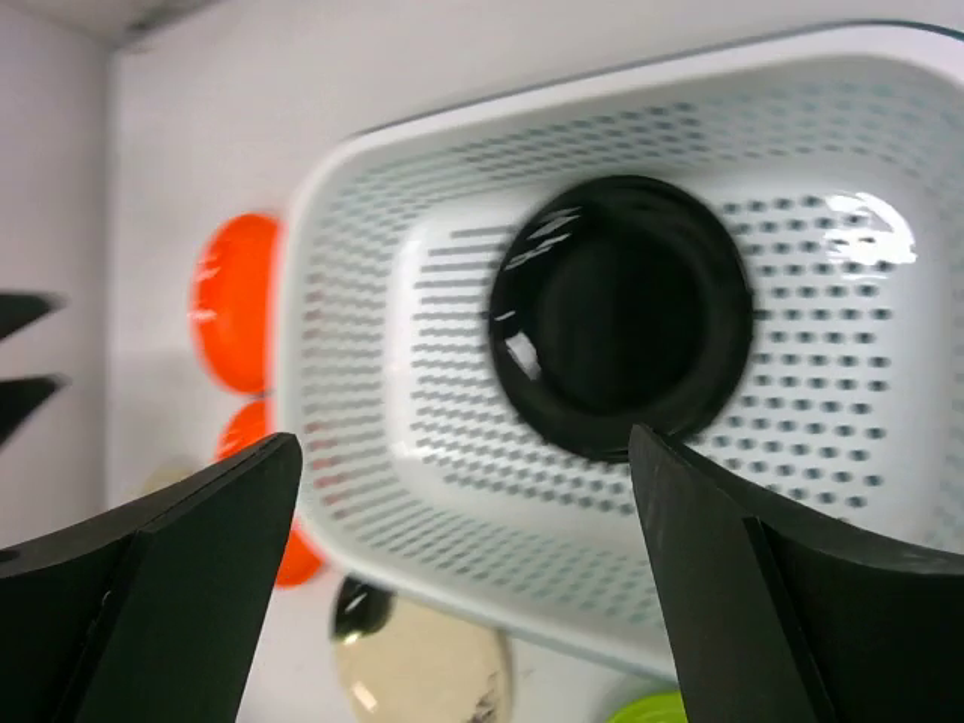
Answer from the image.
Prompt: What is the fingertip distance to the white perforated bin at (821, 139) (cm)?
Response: About 21.6 cm.

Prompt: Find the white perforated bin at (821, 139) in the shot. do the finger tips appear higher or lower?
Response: The finger tips are lower in the shot.

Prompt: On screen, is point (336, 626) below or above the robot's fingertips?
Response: In the 2D image, point (336, 626) is below the robot's fingertips.

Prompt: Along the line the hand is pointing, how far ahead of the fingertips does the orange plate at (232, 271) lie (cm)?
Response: Approx. 30.7 cm.

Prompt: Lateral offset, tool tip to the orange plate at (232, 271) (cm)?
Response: About 20.9 cm to the left.

